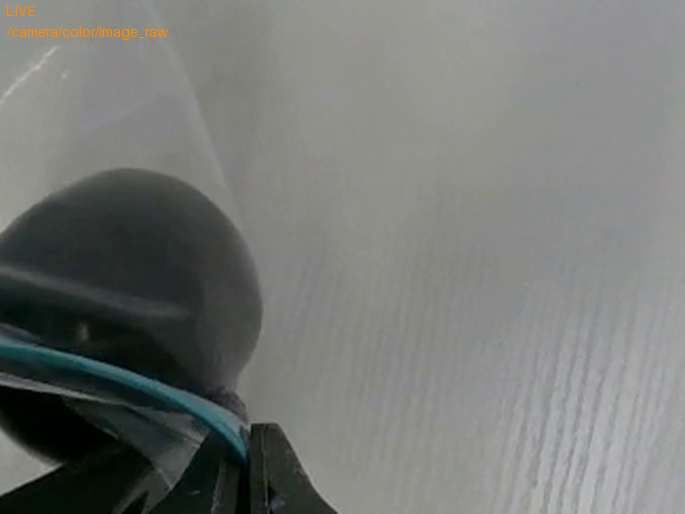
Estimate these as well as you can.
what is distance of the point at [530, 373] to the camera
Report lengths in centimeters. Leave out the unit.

29.2

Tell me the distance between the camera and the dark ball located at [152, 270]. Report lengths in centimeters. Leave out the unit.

15.7

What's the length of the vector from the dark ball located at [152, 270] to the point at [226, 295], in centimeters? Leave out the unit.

1.9

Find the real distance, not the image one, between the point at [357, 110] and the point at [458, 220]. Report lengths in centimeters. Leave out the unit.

5.3

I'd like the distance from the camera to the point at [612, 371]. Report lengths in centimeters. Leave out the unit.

29.1

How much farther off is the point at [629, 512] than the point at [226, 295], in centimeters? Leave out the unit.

11.8

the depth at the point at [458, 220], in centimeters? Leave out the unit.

29.6

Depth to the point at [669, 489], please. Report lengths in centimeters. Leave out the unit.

28.9

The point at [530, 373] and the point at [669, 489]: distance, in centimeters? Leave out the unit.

6.2

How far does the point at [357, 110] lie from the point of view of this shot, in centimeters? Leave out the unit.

29.9

